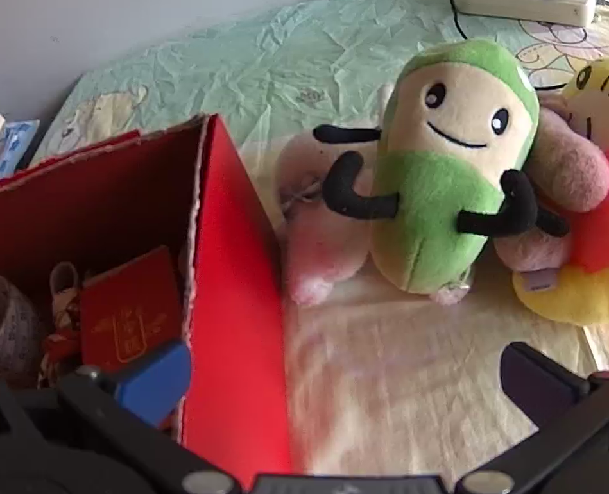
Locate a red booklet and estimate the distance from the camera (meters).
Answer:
(129, 315), 0.301 meters

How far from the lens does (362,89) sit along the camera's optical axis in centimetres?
45.3

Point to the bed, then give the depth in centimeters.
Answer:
(399, 379), 27.7 centimeters

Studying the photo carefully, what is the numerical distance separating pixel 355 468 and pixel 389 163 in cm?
17.1

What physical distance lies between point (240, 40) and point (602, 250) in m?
0.520

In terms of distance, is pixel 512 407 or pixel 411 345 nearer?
pixel 512 407

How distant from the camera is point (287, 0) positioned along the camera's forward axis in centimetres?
61.4

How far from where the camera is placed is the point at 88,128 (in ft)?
1.843

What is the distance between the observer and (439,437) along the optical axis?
24.9 centimetres

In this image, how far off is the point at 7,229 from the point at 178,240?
0.479 ft

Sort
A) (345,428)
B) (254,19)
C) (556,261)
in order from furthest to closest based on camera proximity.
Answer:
(254,19) > (345,428) > (556,261)

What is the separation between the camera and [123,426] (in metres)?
0.077

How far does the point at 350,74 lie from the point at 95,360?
14.37 inches

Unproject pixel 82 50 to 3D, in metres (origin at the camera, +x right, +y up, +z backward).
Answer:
(-0.364, 0.308, -0.663)

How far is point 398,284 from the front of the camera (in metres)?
0.224

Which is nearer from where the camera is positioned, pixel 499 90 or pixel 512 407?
pixel 499 90

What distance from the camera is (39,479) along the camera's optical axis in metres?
0.057

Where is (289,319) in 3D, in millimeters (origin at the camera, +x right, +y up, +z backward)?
(-11, -49, -324)

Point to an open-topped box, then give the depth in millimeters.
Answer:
(232,251), 248 millimeters

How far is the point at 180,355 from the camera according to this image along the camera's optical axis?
125 mm
